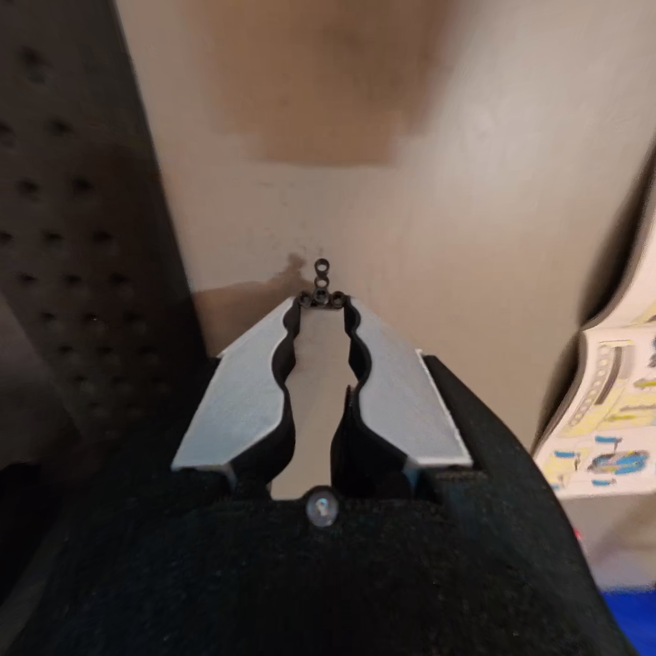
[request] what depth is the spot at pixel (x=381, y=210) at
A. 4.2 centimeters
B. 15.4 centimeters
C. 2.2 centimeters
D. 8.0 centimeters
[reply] B. 15.4 centimeters
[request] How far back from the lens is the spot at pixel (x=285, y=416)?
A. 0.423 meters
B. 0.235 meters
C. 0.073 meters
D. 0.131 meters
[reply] C. 0.073 meters
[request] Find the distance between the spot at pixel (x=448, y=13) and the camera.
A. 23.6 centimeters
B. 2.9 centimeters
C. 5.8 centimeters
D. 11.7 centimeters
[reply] D. 11.7 centimeters
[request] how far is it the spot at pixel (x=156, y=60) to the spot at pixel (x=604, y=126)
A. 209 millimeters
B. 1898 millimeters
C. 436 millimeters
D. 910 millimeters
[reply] A. 209 millimeters
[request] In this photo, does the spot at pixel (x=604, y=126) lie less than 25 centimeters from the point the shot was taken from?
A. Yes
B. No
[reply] A. Yes
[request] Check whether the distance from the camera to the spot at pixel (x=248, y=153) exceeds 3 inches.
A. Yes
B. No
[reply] A. Yes
